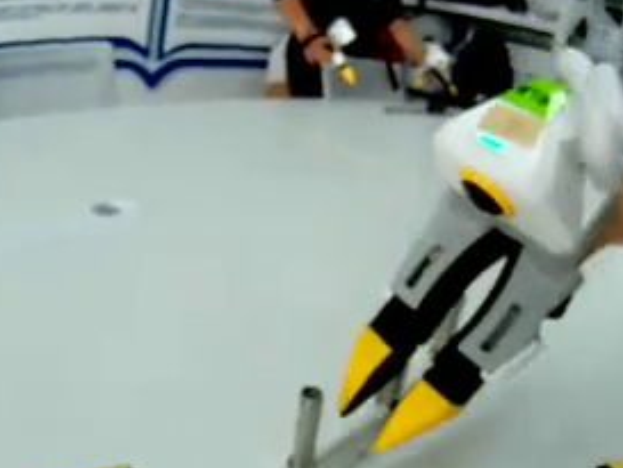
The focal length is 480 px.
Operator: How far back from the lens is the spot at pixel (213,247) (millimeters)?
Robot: about 474 millimeters
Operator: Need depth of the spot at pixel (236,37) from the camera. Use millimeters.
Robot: about 2424 millimeters
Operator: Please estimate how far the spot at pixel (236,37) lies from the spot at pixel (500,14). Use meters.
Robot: about 1.38 meters
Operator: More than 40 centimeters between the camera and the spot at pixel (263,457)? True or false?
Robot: false
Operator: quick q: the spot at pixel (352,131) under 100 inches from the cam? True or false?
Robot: true
